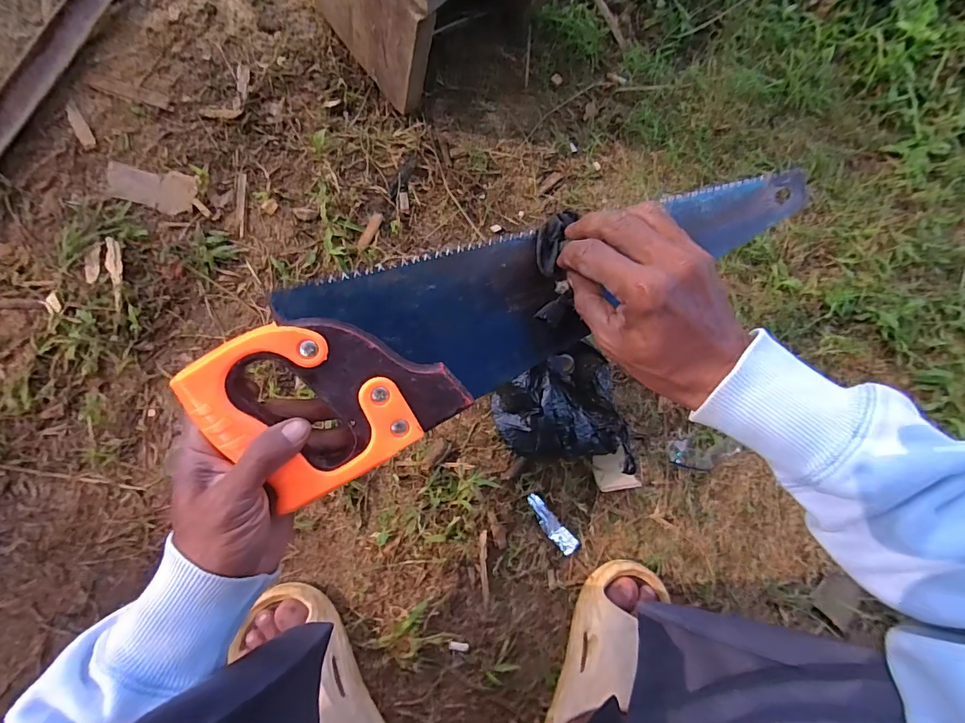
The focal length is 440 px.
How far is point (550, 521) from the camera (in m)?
0.538
